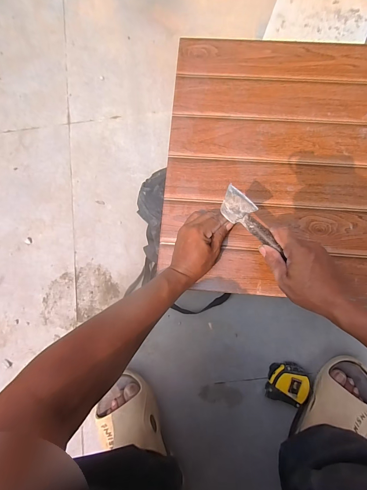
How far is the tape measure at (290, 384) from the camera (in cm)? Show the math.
Endpoints: (265, 384), (311, 384)
True size ≈ 9.0 cm
Size in the image = 311 − 265 = 46 px
Focal length ≈ 260 px
Depth = focal length × true size / size in the image = 260 × 9.0 / 46 = 50.9 cm
